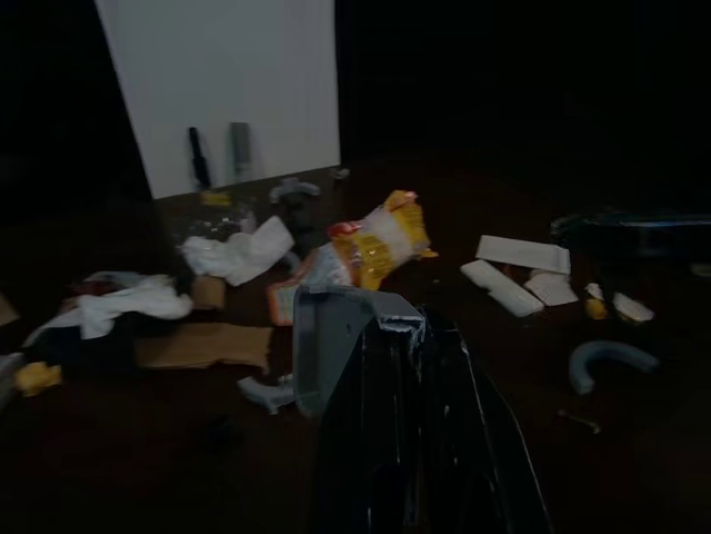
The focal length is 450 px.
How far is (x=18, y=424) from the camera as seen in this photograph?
297 millimetres

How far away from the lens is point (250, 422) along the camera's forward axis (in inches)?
11.71

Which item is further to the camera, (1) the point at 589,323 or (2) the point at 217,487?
(1) the point at 589,323

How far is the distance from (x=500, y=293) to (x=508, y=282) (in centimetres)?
2.0

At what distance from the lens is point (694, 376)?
325mm

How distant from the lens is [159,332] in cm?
36.7

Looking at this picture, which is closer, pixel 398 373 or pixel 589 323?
pixel 398 373

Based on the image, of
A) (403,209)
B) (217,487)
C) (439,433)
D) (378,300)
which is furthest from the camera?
(403,209)

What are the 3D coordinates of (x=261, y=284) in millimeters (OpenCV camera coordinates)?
(-97, 19, 435)

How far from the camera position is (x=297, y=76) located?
0.713m

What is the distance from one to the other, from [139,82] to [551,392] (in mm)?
720

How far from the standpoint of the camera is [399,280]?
0.435m

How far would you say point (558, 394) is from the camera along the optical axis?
313mm

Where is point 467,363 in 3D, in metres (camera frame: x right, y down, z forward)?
(0.019, 0.018, 0.082)

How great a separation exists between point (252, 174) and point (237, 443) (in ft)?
1.896

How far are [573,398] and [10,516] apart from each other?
0.349 meters

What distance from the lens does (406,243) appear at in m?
0.436

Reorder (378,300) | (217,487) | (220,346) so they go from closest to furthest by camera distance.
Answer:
1. (378,300)
2. (217,487)
3. (220,346)

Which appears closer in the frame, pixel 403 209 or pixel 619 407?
pixel 619 407

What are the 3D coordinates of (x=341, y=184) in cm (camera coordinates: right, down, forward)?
(-3.0, -11.5, 64.7)

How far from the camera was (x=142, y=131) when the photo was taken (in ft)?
2.422

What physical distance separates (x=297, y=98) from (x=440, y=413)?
28.74 inches

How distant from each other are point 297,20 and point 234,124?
0.186 metres
